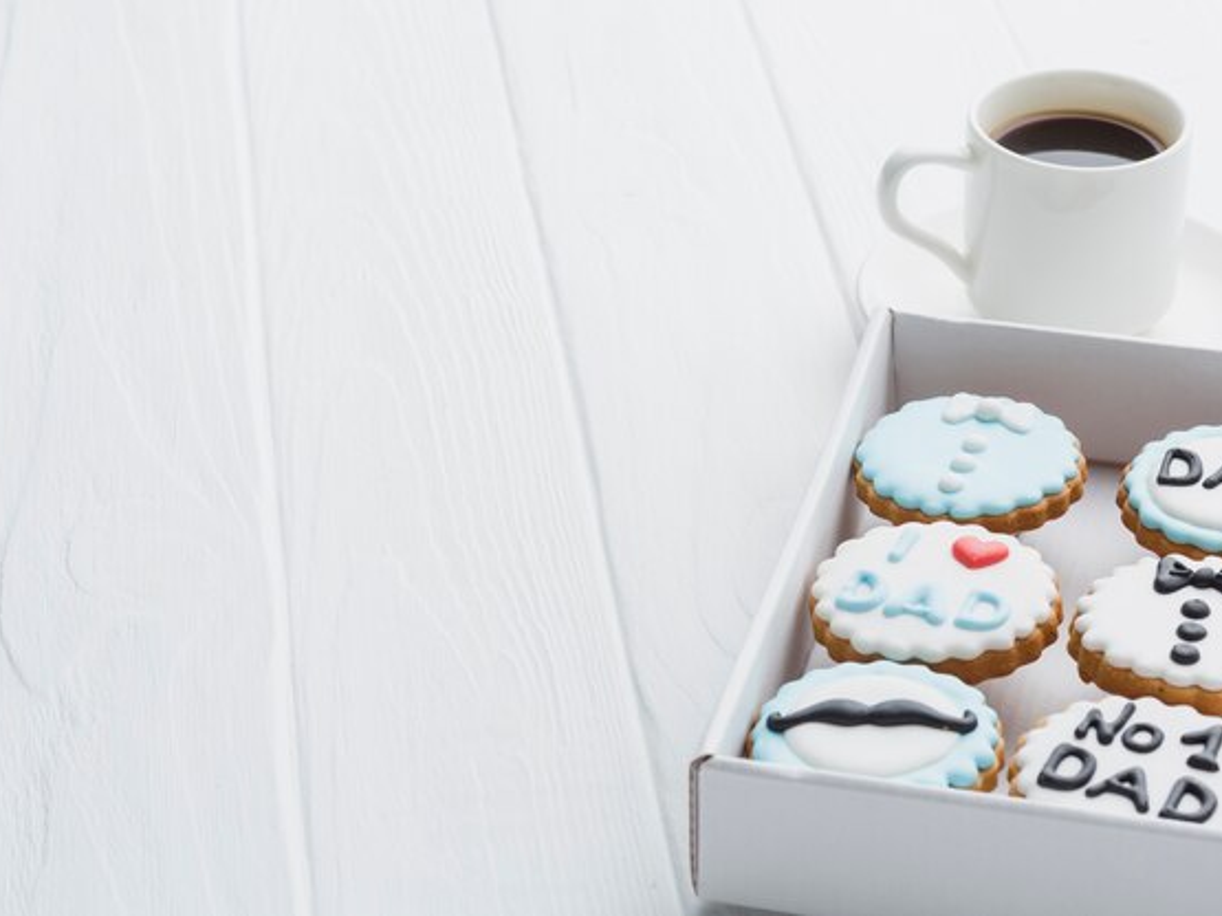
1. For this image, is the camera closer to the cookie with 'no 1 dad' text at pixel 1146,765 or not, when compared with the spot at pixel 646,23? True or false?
True
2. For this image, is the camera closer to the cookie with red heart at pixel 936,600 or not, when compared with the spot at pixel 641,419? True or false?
True
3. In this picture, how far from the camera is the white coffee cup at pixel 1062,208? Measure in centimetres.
The depth is 106.8 cm.
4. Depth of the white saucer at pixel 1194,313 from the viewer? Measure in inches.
The camera is 43.6 in from the white saucer at pixel 1194,313.
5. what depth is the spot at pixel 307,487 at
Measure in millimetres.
1056 mm, roughly.
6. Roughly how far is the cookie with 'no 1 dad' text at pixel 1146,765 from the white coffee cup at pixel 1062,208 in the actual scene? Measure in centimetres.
I get 25.5 cm.
